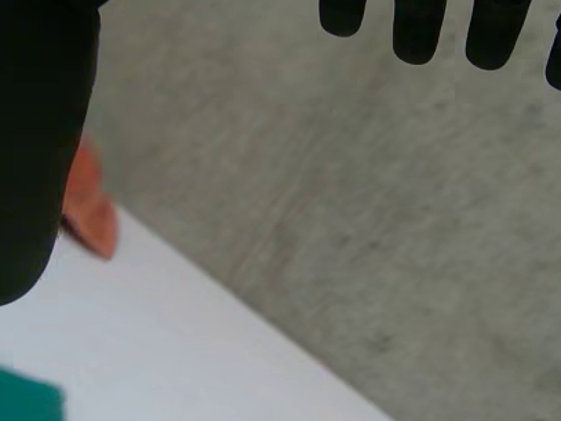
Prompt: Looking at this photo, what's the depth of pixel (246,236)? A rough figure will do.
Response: Approx. 747 mm.

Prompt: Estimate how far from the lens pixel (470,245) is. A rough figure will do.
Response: Approx. 630 mm.

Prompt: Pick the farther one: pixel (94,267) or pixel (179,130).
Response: Pixel (179,130).

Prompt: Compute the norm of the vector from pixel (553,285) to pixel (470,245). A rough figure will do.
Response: Approx. 102 mm.

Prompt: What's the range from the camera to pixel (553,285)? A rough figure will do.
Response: Approx. 593 mm.

